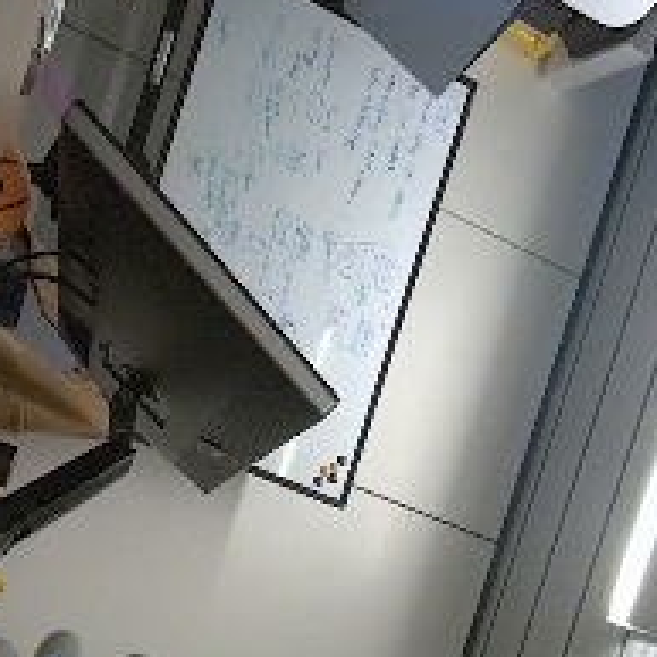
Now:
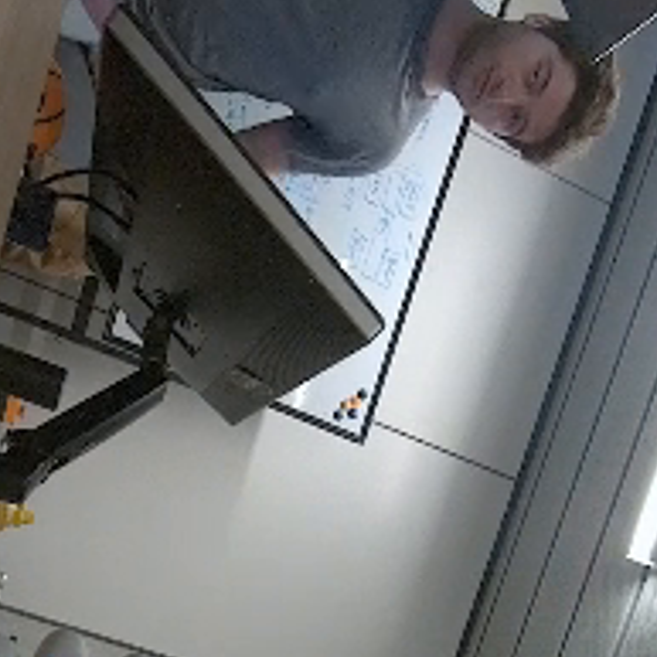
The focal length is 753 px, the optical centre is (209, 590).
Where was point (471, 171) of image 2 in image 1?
[443, 247]
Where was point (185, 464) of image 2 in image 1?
[161, 531]
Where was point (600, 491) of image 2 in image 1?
[579, 555]
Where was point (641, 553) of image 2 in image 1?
[621, 615]
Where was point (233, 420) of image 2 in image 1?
[206, 487]
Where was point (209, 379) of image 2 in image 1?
[179, 449]
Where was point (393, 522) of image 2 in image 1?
[378, 585]
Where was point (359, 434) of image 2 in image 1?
[339, 498]
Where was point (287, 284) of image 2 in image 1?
[243, 358]
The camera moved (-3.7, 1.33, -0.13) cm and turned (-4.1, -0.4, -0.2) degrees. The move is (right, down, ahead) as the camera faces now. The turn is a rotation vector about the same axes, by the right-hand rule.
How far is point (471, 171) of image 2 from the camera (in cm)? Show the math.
Same point in image 1: (443, 247)
Lens distortion: small, but non-square pixels can throw off triangulation
Depth ~ 236.6 cm
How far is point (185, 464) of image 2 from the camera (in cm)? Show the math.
Same point in image 1: (161, 531)
Lens distortion: small, but non-square pixels can throw off triangulation
Depth ~ 237.4 cm
